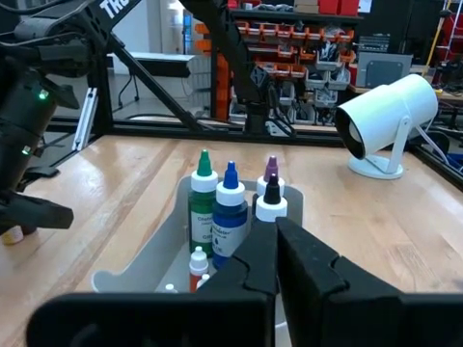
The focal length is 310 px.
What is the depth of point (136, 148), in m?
0.66
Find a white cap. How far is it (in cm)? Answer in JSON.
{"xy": [267, 211], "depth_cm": 26.7}
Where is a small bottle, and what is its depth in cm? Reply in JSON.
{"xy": [229, 206], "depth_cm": 29.5}
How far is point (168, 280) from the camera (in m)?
0.32
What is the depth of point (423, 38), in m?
3.56
